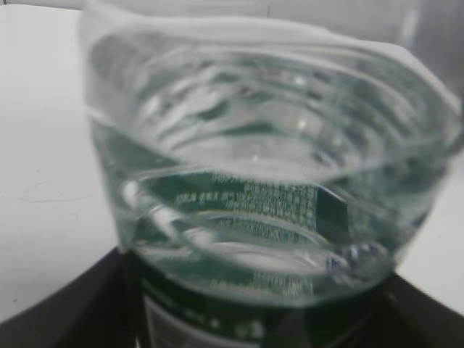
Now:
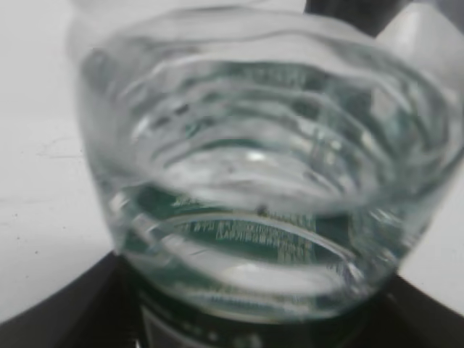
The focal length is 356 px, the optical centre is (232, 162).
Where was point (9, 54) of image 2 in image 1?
out of view
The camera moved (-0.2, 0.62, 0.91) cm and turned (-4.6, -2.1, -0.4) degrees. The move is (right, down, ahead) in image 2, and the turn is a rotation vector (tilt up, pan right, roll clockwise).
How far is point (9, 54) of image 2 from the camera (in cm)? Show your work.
Match in image 1: out of view, so can't triangulate
Depth ≈ 29.1 cm
